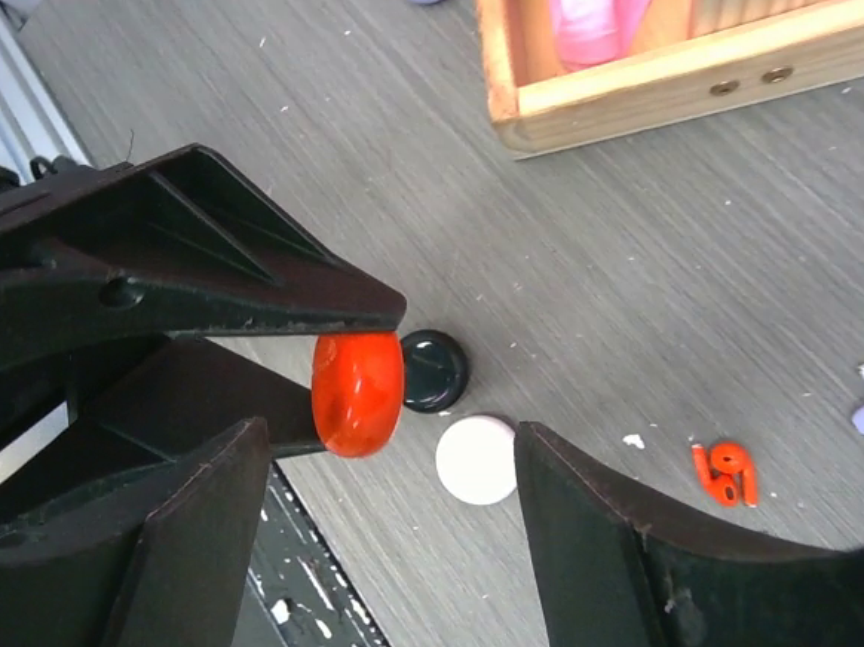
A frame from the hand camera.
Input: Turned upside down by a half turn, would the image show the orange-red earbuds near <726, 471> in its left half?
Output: yes
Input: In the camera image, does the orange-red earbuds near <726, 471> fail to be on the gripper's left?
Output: yes
